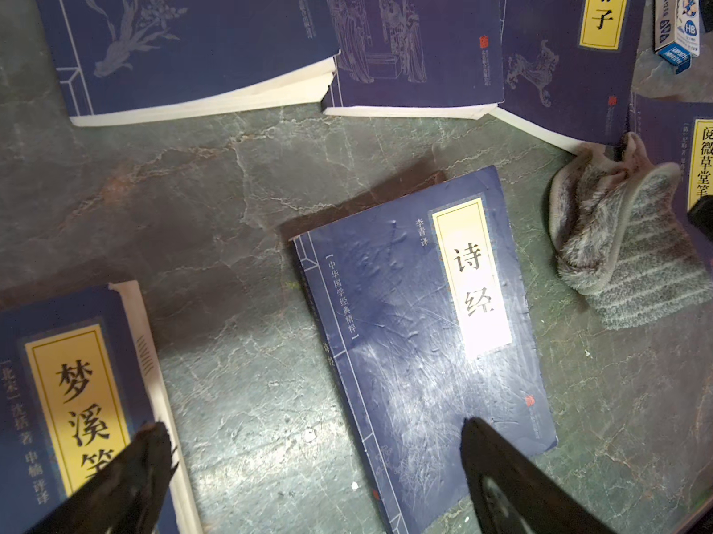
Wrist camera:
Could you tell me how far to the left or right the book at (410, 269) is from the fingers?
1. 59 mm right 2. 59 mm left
1. 59 mm right
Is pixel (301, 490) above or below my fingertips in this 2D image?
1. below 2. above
1. below
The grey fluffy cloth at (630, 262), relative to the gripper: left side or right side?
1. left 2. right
2. right
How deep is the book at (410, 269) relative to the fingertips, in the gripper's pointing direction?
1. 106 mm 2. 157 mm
1. 106 mm
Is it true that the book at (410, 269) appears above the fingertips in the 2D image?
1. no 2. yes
2. yes
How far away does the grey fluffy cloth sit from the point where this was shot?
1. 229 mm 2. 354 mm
1. 229 mm
